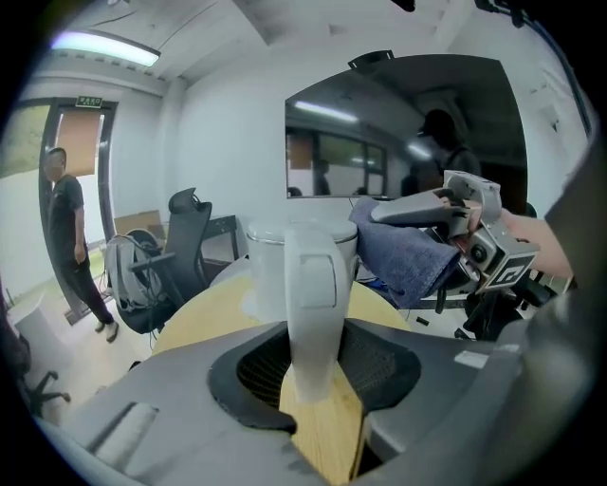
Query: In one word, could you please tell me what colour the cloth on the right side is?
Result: Blue
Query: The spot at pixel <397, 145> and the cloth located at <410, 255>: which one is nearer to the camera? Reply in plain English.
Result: Of the spot at pixel <397, 145> and the cloth located at <410, 255>, the shallower in depth is the cloth located at <410, 255>.
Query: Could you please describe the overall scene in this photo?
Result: The photo shows a room with white walls, a large dark screen and a round light wood table with a white container on it. A white handle-like part is in the foreground between dark gripper fingers, and a bluish cloth is held near a gripper-like device on the right. On the left, a person in dark clothes stands near a doorway, with an office chair and a backpack nearby.
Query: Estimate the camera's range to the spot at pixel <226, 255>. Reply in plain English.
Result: The scene depth at the spot at pixel <226, 255> is 139.8cm.
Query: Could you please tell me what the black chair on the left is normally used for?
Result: Sitting on
